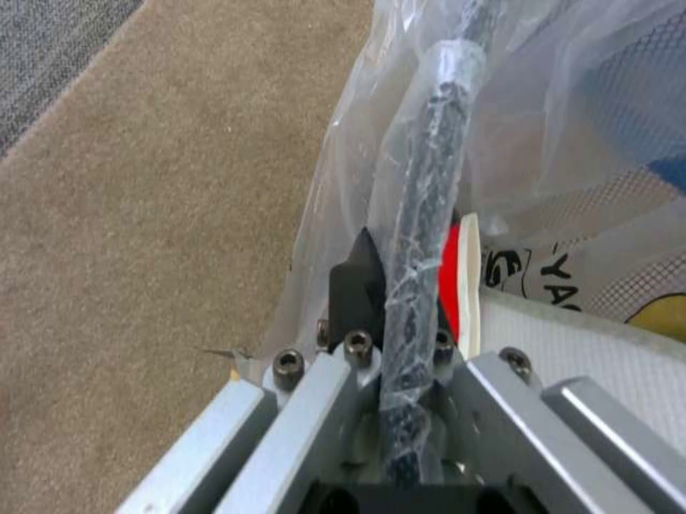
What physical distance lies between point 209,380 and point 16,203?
218 mm

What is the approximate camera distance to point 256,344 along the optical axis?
345mm

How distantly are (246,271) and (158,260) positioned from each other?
0.273 feet

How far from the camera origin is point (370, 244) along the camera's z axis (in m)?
0.148

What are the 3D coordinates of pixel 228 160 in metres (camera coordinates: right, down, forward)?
(-0.124, -0.078, 0.380)

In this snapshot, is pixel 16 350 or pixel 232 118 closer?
pixel 16 350

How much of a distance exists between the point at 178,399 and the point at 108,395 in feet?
0.189

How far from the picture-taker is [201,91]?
1.307 ft

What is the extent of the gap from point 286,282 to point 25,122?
333mm

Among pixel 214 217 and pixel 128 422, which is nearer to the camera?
pixel 128 422

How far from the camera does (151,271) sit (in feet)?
1.097

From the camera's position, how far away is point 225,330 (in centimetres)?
34.0

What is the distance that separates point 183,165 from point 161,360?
151mm

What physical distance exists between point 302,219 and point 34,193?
0.835ft

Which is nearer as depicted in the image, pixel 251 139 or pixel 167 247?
pixel 167 247

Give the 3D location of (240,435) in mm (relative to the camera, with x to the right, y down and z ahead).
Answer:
(-23, 30, 78)

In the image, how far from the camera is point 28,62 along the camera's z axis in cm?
41.3

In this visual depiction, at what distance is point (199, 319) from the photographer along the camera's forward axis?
336 mm

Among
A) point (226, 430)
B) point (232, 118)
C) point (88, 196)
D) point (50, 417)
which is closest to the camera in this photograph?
point (226, 430)

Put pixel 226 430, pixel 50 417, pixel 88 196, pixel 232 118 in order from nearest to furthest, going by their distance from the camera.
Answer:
1. pixel 226 430
2. pixel 50 417
3. pixel 88 196
4. pixel 232 118

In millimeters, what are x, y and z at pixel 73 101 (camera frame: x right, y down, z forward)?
(-281, -122, 361)

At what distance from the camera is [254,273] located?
14.05 inches

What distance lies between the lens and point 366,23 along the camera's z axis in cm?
47.6
